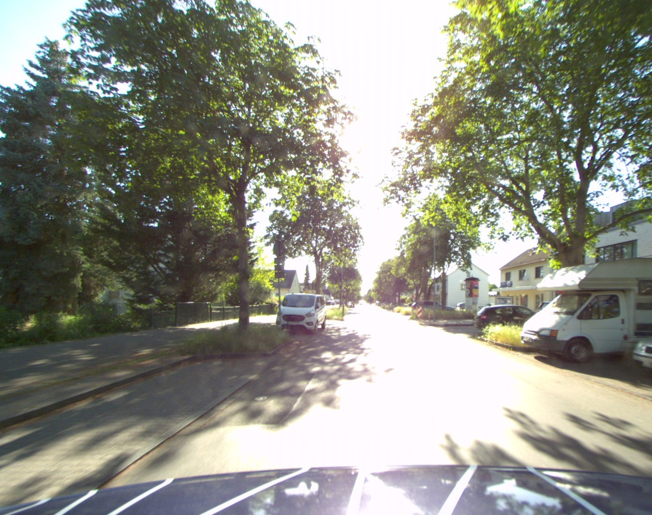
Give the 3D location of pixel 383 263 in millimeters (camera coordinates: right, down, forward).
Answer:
(12536, 1371, 66851)

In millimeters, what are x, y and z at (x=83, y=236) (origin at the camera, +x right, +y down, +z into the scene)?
(-11253, -823, 17185)

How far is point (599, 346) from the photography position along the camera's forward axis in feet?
23.9

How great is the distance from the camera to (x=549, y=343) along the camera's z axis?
304 inches

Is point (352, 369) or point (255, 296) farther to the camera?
point (255, 296)

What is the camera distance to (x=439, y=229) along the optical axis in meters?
27.8

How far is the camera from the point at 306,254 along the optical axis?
3068cm

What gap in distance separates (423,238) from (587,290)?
21635 mm

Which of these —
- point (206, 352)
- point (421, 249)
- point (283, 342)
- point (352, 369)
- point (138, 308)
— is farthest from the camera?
point (421, 249)

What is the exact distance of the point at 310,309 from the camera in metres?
15.7

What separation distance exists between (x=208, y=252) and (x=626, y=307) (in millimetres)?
17502

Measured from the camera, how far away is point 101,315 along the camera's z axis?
1387cm

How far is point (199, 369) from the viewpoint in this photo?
806 cm

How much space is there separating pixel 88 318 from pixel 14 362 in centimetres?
626

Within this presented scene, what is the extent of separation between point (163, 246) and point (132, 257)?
1428 millimetres

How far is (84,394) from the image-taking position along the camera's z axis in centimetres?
555

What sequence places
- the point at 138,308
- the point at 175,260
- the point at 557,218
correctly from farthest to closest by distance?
the point at 138,308 > the point at 175,260 > the point at 557,218

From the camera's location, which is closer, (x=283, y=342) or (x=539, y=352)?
(x=539, y=352)

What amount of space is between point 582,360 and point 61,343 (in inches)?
600

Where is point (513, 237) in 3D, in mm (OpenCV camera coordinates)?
(8336, -894, 13563)

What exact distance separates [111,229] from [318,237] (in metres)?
14.5

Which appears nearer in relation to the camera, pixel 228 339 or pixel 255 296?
pixel 228 339

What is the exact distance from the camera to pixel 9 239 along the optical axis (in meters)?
18.4
